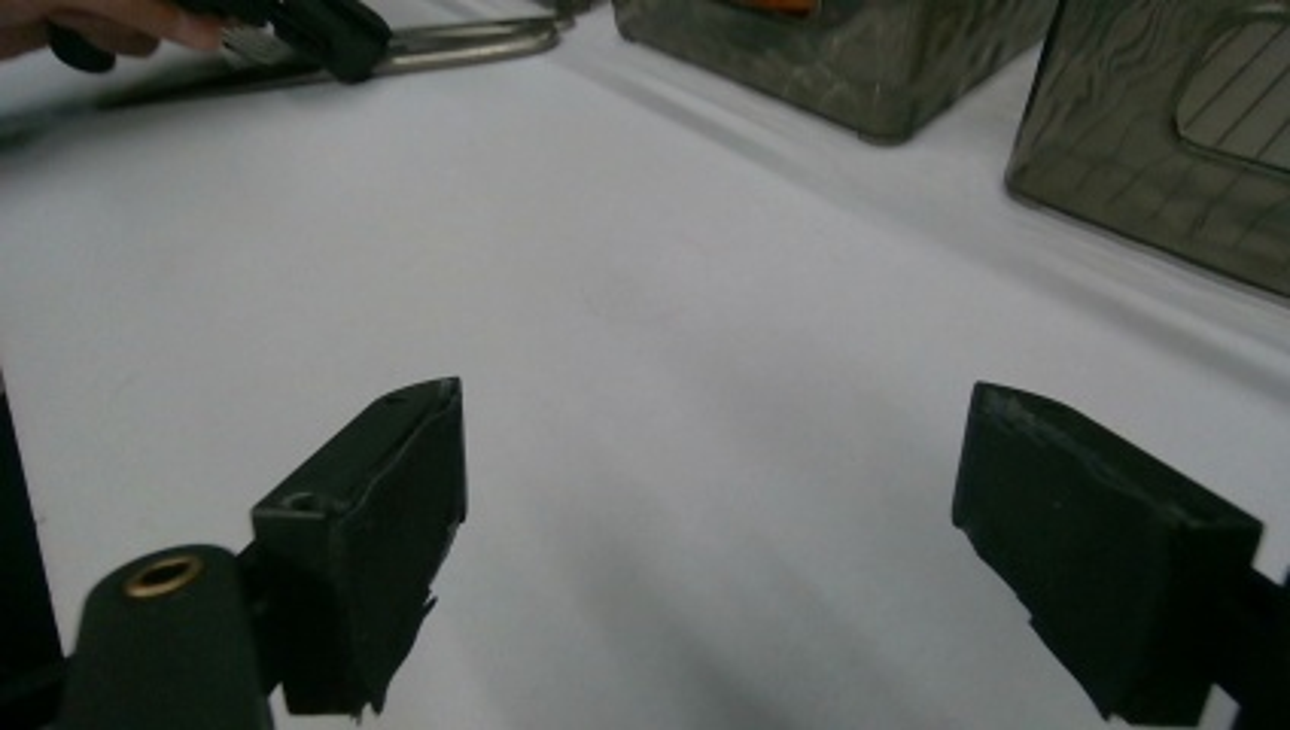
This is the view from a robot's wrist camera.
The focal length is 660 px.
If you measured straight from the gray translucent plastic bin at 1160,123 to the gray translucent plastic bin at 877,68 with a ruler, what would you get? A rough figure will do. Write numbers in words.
Three inches.
